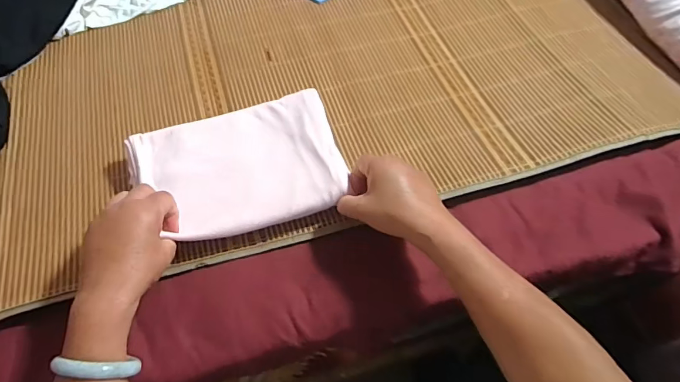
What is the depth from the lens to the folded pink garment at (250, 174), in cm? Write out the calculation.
Edges: (130, 183), (331, 131)
True size across the view ≈ 25.0 cm
Apparent size = sqrt((331 - 130)^2 + (183 - 131)^2) = 208 px
Focal length ≈ 440 px
Distance from the camera = focal length * true size / apparent size = 440 * 25.0 / 208 = 52.9 cm
